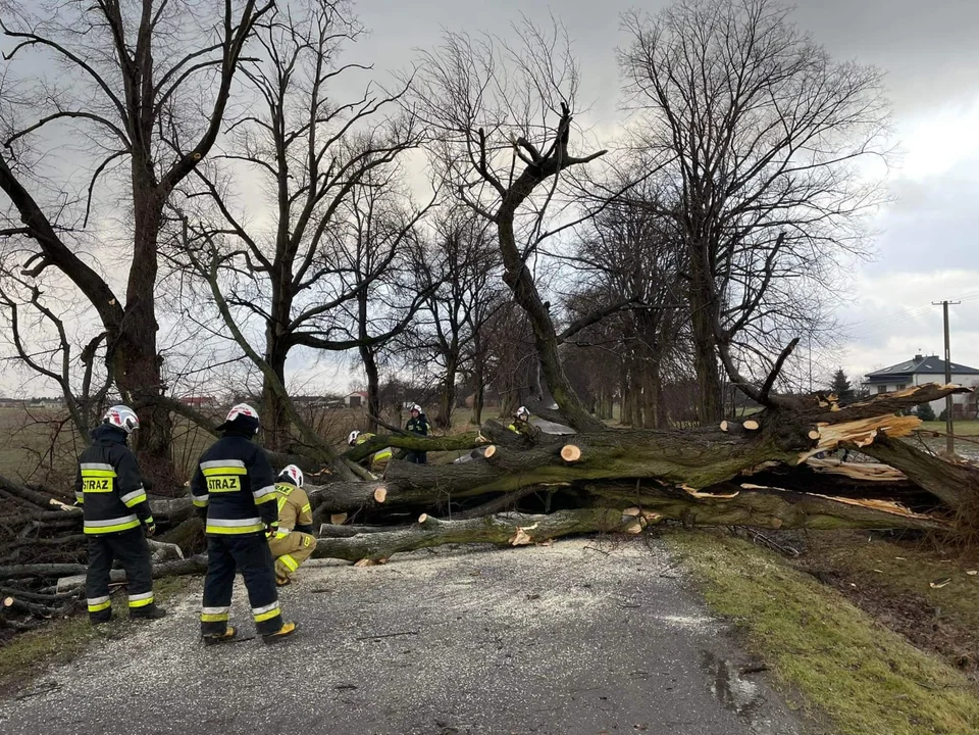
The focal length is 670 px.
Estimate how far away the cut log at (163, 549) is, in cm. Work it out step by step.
Opposite edges: (150, 551), (182, 551)
Actual size: about 32.8 cm
Size in the image = 182 - 150 = 32 px
Distance = focal length * actual size / size in the image = 670 * 32.8 / 32 = 686.7 cm
